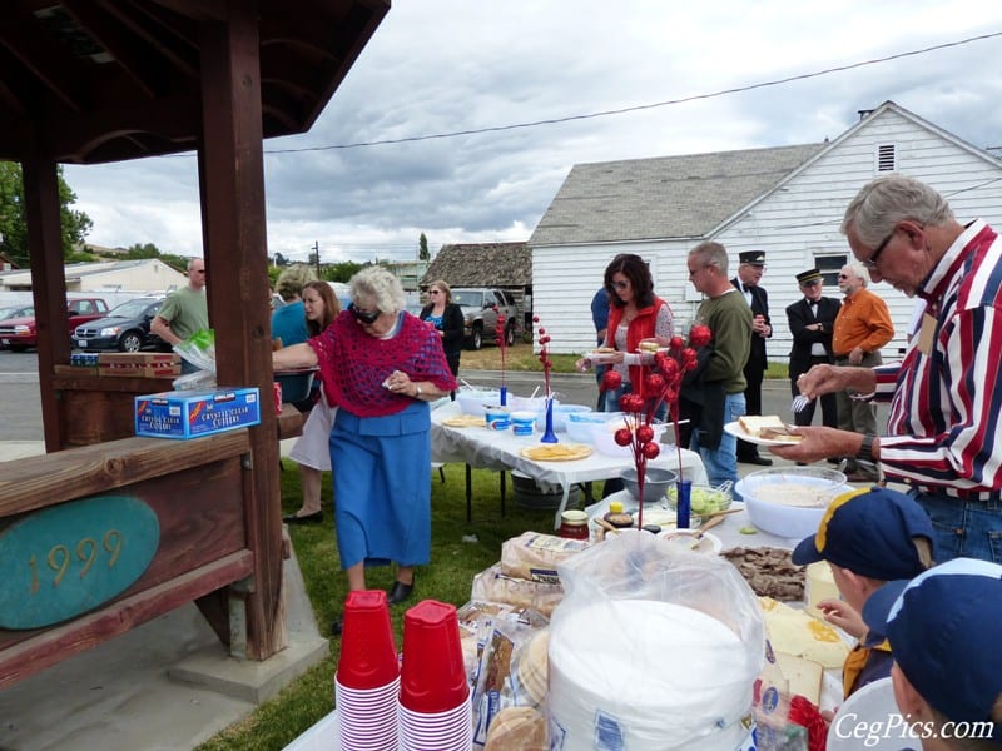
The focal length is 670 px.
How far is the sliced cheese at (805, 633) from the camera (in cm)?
162.4
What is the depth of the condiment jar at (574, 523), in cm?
220.3
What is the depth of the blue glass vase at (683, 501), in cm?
235.9
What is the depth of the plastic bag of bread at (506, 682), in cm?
134.2
